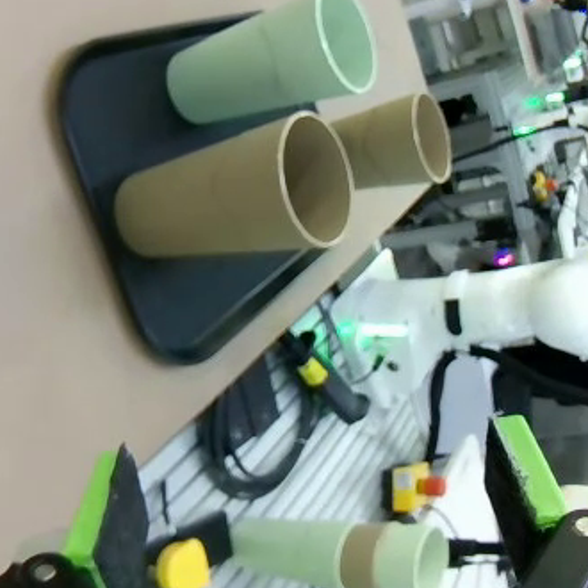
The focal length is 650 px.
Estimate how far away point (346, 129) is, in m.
0.601
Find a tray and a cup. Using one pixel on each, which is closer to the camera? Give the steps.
Tray: pixel (191, 305), depth ≈ 52.1 cm
Cup: pixel (302, 52), depth ≈ 45.0 cm
Depths: 45.0 < 52.1
Closer to the camera: cup
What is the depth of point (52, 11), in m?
0.446
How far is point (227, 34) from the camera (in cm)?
49.9
